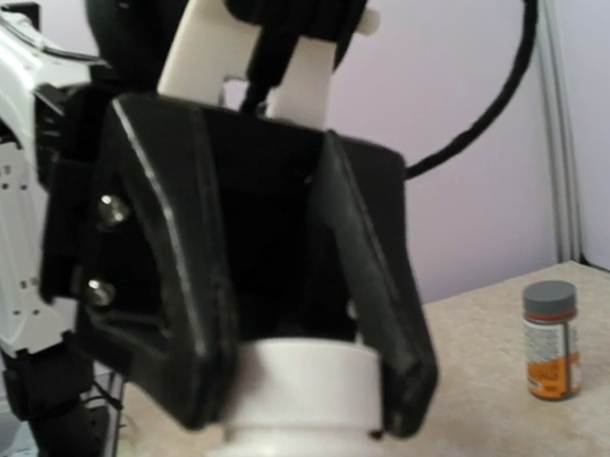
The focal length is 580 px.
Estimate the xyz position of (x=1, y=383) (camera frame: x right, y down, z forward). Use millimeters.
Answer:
(-432, 223, 751)

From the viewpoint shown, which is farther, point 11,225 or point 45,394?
point 45,394

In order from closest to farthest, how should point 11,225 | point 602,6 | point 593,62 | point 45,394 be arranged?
1. point 11,225
2. point 45,394
3. point 602,6
4. point 593,62

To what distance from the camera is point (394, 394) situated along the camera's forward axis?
0.309ft

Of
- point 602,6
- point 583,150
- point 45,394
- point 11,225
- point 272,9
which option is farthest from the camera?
point 583,150

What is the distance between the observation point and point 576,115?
2.817 feet

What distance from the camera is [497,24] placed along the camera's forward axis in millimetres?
847

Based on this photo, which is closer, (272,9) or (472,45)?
(272,9)

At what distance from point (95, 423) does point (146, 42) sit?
1.791 ft

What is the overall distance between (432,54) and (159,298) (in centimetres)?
77.9

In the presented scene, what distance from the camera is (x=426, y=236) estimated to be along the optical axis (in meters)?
0.874

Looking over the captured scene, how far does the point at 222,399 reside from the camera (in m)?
0.081

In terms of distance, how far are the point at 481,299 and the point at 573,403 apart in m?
0.301

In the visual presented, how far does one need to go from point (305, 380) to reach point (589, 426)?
1.619 ft

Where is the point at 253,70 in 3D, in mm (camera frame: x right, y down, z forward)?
(-14, -43, 156)

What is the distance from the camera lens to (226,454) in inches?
3.37

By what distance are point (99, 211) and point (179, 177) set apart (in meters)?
0.031

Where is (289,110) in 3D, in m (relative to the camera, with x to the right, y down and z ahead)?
(-0.004, -0.034, 0.163)

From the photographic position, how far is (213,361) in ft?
0.258

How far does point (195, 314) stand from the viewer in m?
0.084

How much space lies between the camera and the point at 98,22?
22.6 centimetres

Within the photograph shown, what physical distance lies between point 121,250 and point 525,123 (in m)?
0.874

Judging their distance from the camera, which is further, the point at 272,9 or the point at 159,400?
the point at 272,9
